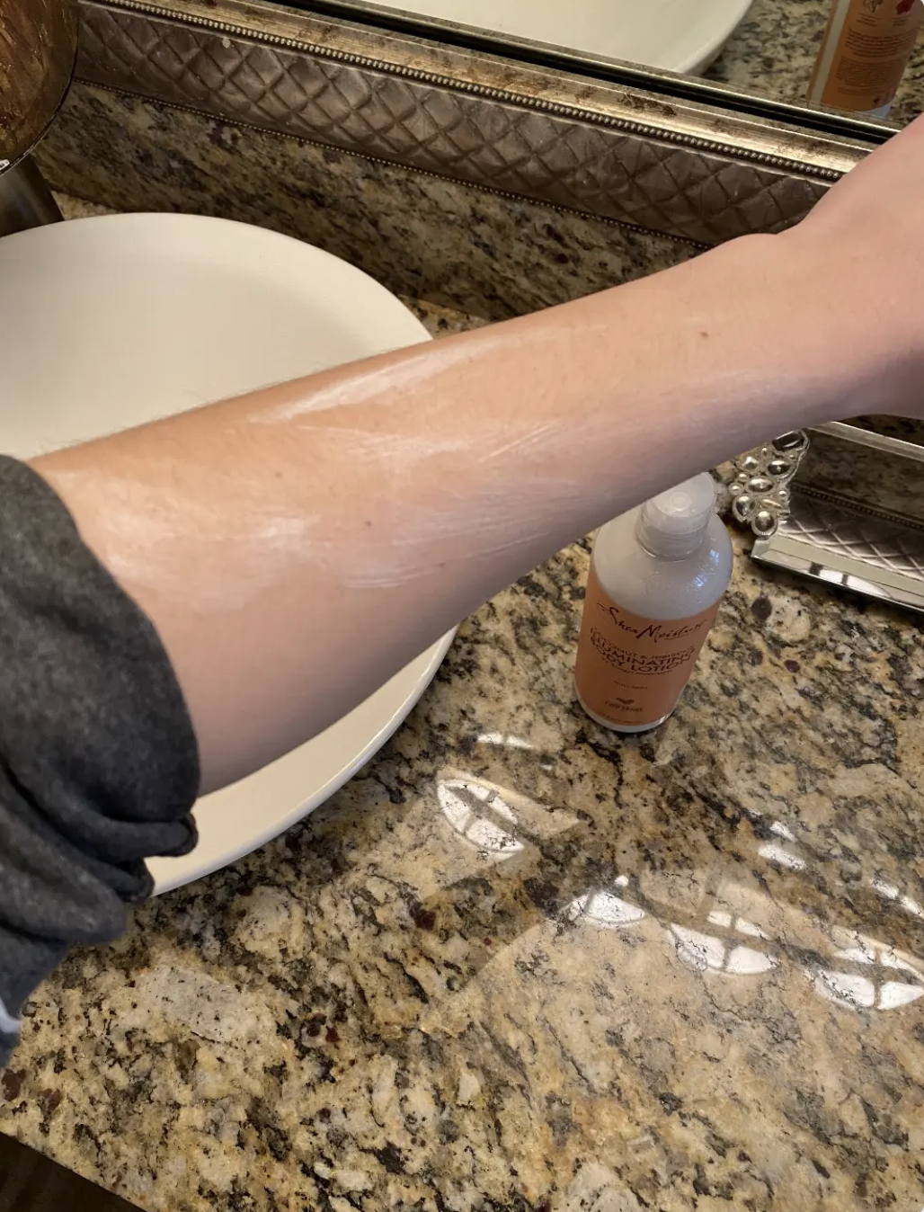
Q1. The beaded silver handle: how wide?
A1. The physical width of the beaded silver handle comes out to 0.035 m.

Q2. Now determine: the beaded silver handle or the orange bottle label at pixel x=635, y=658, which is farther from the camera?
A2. Comparing the orange bottle label at pixel x=635, y=658 and the beaded silver handle, the more distant object is the beaded silver handle.

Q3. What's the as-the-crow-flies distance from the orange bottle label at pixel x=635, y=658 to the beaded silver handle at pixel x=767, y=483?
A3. The Euclidean distance from the orange bottle label at pixel x=635, y=658 to the beaded silver handle at pixel x=767, y=483 measures 0.173 m.

